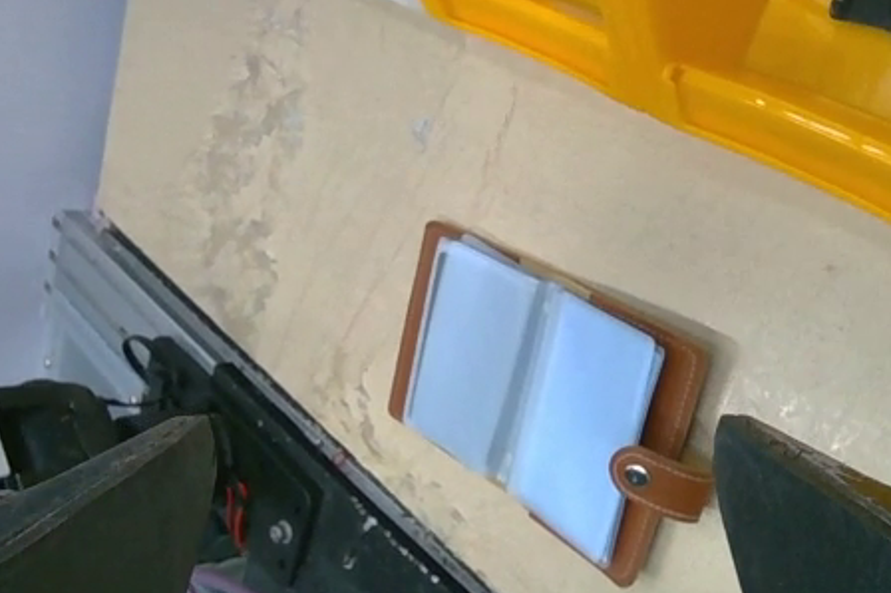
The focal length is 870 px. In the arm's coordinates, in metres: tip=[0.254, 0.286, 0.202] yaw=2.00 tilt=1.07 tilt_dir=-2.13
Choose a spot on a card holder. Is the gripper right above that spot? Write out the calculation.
Card holder: pixel (661, 484)
Spot straight below the gripper: (868, 375)
Gap right in the image ≈ -0.064 m
Gap up in the image ≈ -0.041 m
Image right, in the arm's axes = (cos(yaw), sin(yaw)) = (cos(2.00), sin(2.00)) = (-0.416, 0.909)
Image up, in the arm's axes = (-sin(yaw), cos(yaw)) = (-0.909, -0.416)
Move = gap right × image right + gap up × image up = -0.064 × (-0.416, 0.909) + (-0.041) × (-0.909, -0.416) = (0.064, -0.041) m
Goal = tip + move = (0.254, 0.286) + (0.064, -0.041) = (0.318, 0.245) m
Distance to move = √(0.064² + (-0.041)²) = 0.076 m
Lined up (within 0.02 m)? 0.076 ≥ 0.02, so no
